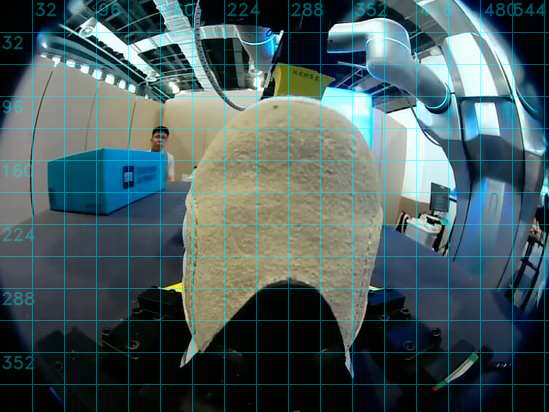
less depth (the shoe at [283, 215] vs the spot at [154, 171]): The shoe at [283, 215].
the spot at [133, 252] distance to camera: 169 mm.
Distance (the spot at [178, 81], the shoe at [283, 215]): 6441 mm.
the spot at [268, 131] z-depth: 50 mm.
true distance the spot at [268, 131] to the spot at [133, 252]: 220 mm.
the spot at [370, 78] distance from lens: 2956 mm.
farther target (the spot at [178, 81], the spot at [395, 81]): The spot at [178, 81].
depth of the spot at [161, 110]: 2131 mm.
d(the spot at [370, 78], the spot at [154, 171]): 4691 mm.
